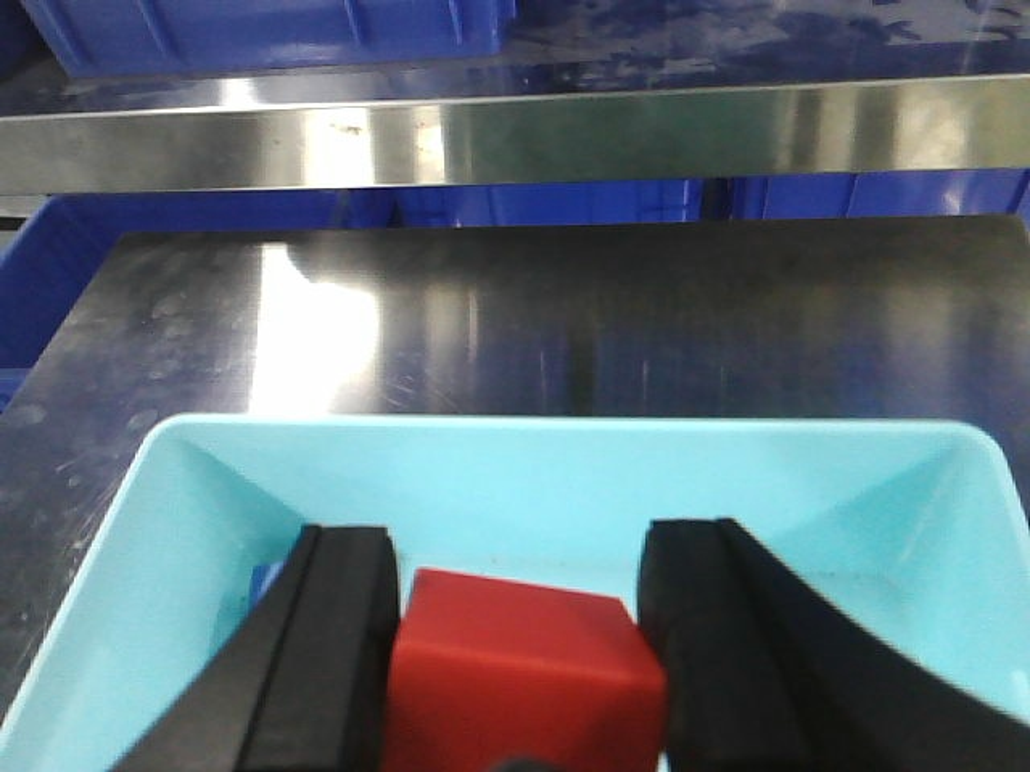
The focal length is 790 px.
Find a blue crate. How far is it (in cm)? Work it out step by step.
Position in the image: (98, 36)
Edges: (47, 38), (499, 38)
Size in the image = 499 - 47 = 452 px
True size ≈ 29.7 cm
Distance = focal length · true size / size in the image = 790 · 29.7 / 452 = 51.9 cm
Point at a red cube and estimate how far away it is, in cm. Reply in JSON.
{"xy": [506, 668], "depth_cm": 9.6}
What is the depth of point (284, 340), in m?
0.497
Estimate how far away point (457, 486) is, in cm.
34.2
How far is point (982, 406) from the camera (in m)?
0.409
